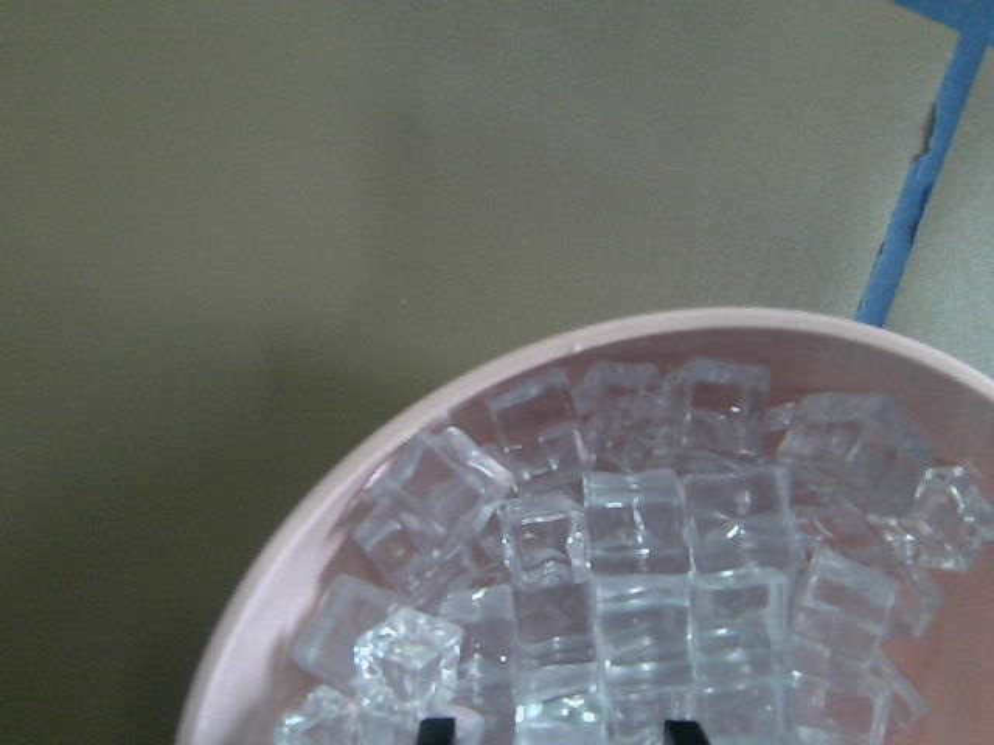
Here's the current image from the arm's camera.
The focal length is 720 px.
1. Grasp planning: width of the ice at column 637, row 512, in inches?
~0.9 in.
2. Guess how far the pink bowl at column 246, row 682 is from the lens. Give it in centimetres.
~15.0 cm.
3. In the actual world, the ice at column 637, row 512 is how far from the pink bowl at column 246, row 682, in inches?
~3.7 in.
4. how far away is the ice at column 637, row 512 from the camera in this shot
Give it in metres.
~0.174 m.
